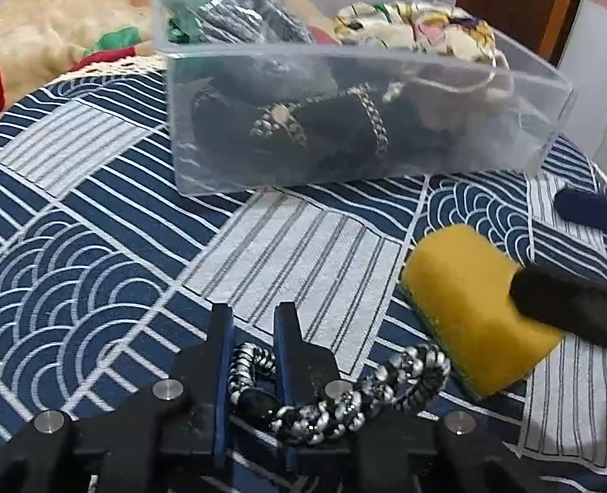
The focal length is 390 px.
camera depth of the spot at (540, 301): 10 centimeters
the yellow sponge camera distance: 12 centimeters
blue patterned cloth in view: yep
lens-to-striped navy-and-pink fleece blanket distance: not found
